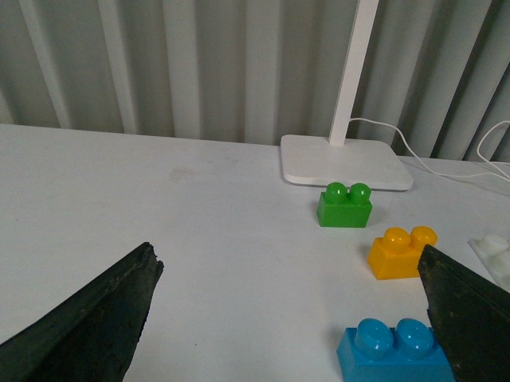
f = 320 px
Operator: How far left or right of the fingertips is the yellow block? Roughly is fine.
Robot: 141 mm right
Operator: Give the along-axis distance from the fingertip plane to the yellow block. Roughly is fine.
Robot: 183 mm
